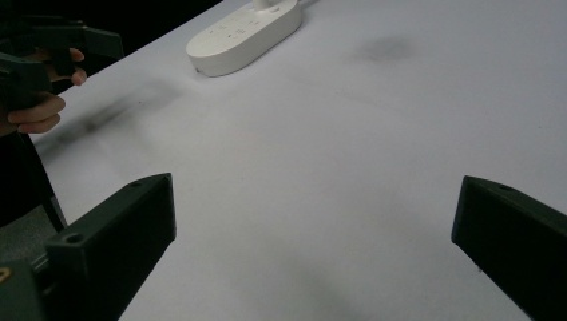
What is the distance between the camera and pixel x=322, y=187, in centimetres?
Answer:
It's about 21.3 cm away.
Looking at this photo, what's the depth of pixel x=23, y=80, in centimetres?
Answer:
22.3 cm, roughly.
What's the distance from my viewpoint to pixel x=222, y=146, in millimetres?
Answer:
277 mm, roughly.
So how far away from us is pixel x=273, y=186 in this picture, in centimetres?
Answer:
I'd say 22.7 cm.
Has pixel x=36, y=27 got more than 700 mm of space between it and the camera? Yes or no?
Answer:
No
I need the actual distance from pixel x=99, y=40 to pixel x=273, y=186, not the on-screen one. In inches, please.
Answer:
roughly 9.7 in
